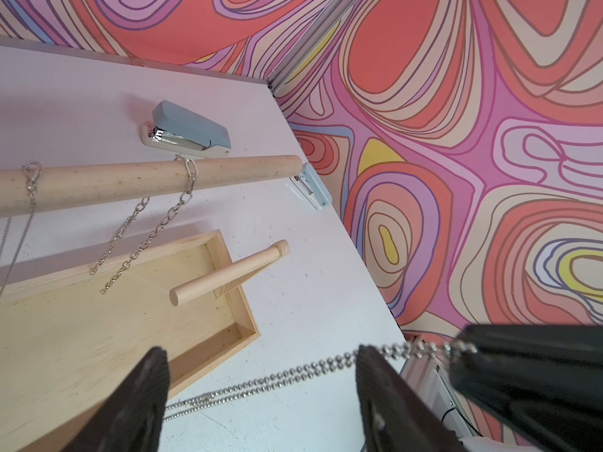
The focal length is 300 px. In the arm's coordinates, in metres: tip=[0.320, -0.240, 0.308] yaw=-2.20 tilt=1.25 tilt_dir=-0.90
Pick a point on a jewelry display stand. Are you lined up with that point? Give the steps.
Jewelry display stand: at (15, 378)
Where the gripper would land if it went straight down: (61, 424)
Gap right in the image ≈ -0.048 m
Gap up in the image ≈ 0.029 m
Image right, in the arm's axes = (cos(yaw), sin(yaw)) = (cos(-2.20), sin(-2.20)) = (-0.589, -0.808)
Image up, in the arm's axes = (-sin(yaw), cos(yaw)) = (0.808, -0.589)
Move = gap right × image right + gap up × image up = -0.048 × (-0.589, -0.808) + 0.029 × (0.808, -0.589) = (0.052, 0.022) m
Target = tip + move = (0.320, -0.240) + (0.052, 0.022) = (0.372, -0.218) m
Distance to move = √(0.052² + 0.022²) = 0.056 m
Lined up (within 0.02 m)? 0.056 ≥ 0.02, so no
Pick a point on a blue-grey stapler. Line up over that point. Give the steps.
Blue-grey stapler: at (185, 133)
Where the gripper would land if it went straight down: (61, 424)
Gap right in the image ≈ 0.036 m
Gap up in the image ≈ 0.354 m
Image right, in the arm's axes = (cos(yaw), sin(yaw)) = (cos(-2.20), sin(-2.20)) = (-0.589, -0.808)
Image up, in the arm's axes = (-sin(yaw), cos(yaw)) = (0.808, -0.589)
Move = gap right × image right + gap up × image up = 0.036 × (-0.589, -0.808) + 0.354 × (0.808, -0.589) = (0.265, -0.238) m
Target = tip + move = (0.320, -0.240) + (0.265, -0.238) = (0.585, -0.478) m
Distance to move = √(0.265² + (-0.238)²) = 0.356 m
Lined up already (within 0.02 m)? 0.356 ≥ 0.02, so no
